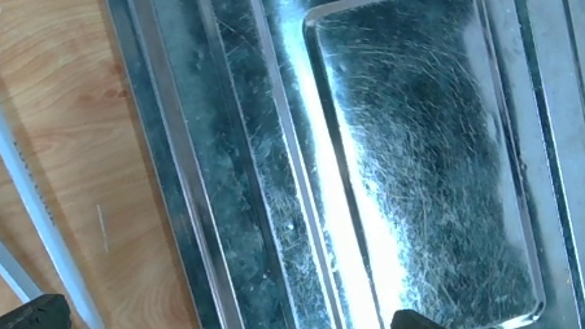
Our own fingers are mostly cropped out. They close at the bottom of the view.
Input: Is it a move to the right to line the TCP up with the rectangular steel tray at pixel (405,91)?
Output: Yes
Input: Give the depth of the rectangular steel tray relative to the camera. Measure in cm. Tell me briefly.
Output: Approximately 26.9 cm.
